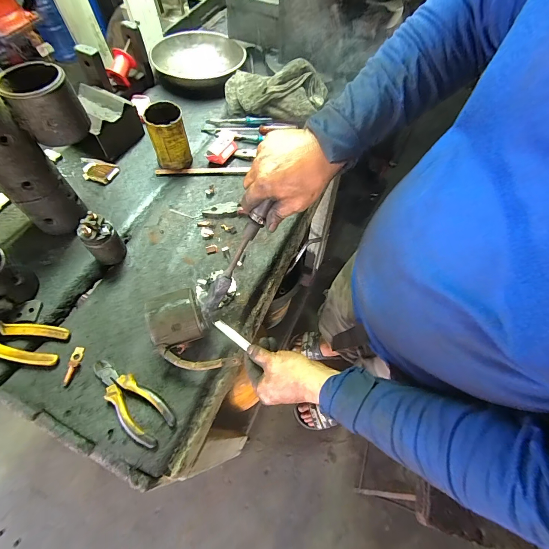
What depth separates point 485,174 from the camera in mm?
236

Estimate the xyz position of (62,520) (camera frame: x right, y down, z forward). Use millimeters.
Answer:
(-722, 838, 1000)

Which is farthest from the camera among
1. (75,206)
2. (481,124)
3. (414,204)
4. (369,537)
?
(369,537)

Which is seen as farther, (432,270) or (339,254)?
(339,254)

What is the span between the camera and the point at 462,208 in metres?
0.25

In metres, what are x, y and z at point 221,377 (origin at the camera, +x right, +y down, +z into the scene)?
(-0.087, 0.169, 0.481)

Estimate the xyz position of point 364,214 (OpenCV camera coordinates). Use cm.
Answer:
(48.1, -32.1, 157.2)

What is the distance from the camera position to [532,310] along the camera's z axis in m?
0.20

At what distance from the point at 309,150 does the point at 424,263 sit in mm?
177

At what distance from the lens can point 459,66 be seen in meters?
0.33

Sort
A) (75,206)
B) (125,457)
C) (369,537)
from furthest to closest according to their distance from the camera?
(369,537)
(75,206)
(125,457)

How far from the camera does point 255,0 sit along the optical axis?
0.72m

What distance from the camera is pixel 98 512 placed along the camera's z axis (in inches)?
39.98

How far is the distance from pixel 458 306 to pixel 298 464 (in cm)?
108.6

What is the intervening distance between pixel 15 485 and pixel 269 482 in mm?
903

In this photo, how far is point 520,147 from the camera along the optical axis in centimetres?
20.2

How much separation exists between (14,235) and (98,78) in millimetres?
383

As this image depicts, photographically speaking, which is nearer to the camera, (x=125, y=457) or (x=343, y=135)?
(x=343, y=135)

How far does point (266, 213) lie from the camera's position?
15.83 inches

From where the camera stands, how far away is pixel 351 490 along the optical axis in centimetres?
106.1

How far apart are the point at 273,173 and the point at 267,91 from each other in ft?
1.48

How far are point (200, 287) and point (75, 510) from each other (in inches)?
42.52

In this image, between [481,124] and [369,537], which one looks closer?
[481,124]
